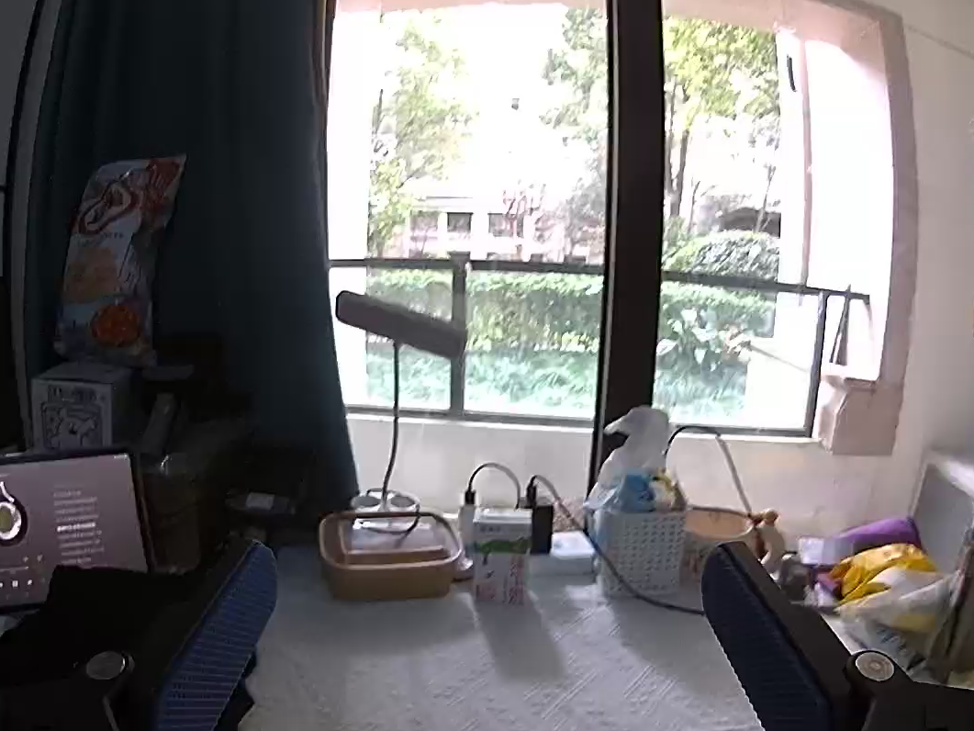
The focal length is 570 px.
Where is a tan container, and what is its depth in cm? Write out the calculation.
Position in the image: (364, 564)
Edge pixels: (321, 556), (461, 556)
Apparent span = 461 - 321 = 140 px
Actual span: about 16.4 cm
Depth = focal length * actual span / apparent span = 570 * 16.4 / 140 = 66.8 cm
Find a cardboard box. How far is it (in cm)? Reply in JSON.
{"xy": [79, 402], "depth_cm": 56.4}
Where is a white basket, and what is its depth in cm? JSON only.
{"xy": [640, 543], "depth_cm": 62.8}
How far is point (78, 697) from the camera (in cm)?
5.7
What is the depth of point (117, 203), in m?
0.642
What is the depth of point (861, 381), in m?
2.021
